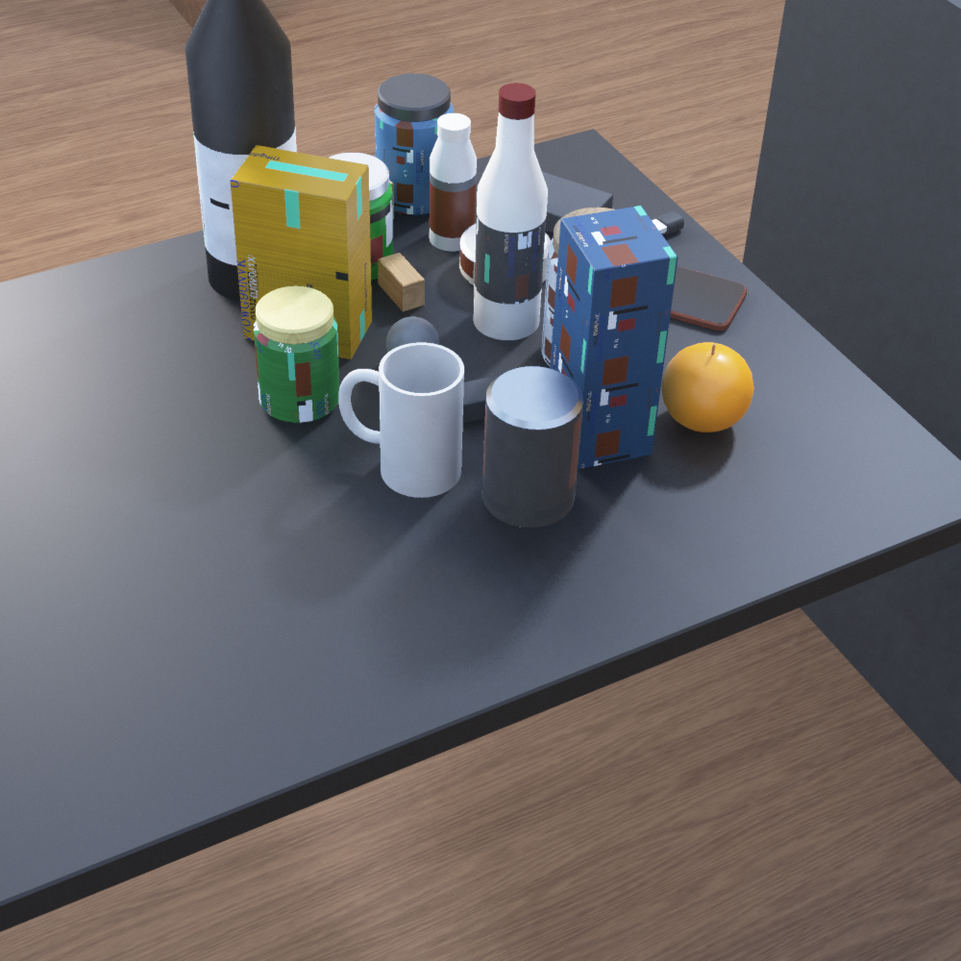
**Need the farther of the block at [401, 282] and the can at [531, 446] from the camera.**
the block

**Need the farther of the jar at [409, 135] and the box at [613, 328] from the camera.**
the jar

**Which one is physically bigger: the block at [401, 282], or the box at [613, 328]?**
the box

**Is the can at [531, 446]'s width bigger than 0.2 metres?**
no

